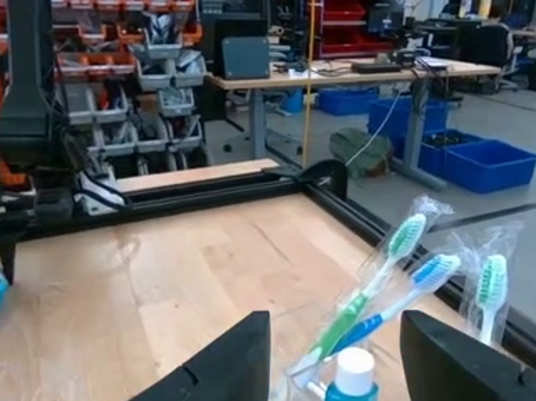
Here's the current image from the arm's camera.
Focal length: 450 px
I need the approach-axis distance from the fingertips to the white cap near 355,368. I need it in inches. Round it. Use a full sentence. Along where the gripper points, the separation between its tips and the white cap near 355,368 is 5 inches.
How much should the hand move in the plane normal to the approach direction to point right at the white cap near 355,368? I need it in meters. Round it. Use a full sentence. To line the gripper up with the white cap near 355,368 in its own frame, it should move 0.03 meters right and 0.10 meters down.
